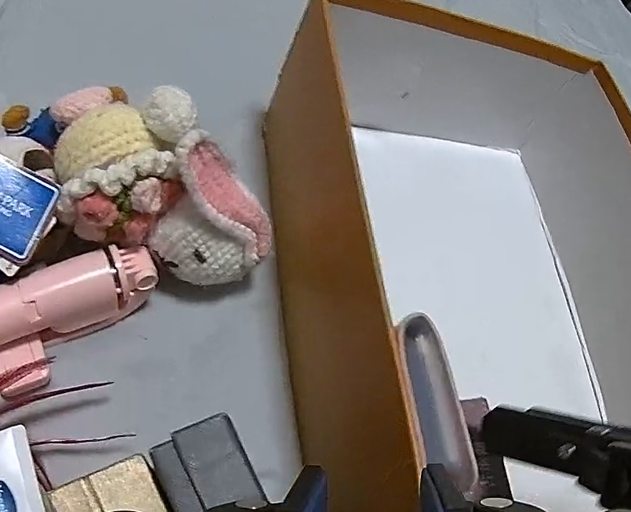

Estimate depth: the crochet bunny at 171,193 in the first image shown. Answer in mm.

266

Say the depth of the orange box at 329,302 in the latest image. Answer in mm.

251

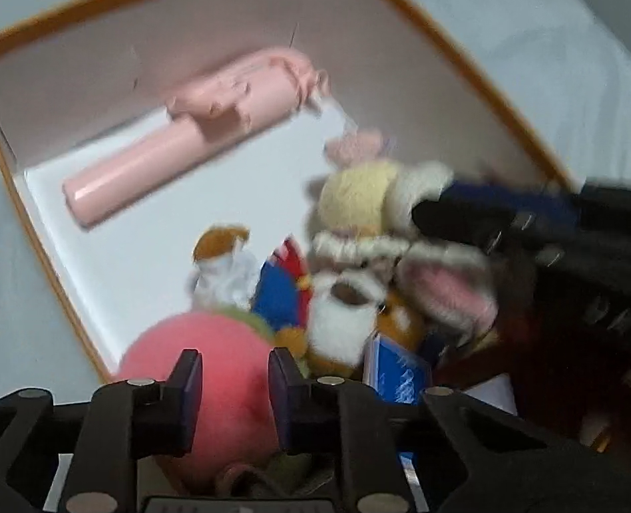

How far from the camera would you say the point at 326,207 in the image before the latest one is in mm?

263

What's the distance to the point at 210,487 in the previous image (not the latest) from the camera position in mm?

197

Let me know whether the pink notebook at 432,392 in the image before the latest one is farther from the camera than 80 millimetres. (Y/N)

Y

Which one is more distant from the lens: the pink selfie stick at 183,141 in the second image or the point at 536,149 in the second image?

pink selfie stick at 183,141 in the second image

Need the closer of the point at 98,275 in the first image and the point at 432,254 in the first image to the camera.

point at 98,275 in the first image

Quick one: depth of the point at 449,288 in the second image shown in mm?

200

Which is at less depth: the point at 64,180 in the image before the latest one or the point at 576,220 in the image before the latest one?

point at 64,180 in the image before the latest one

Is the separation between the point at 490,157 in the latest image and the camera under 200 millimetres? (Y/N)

N

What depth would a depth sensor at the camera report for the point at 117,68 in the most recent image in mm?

248

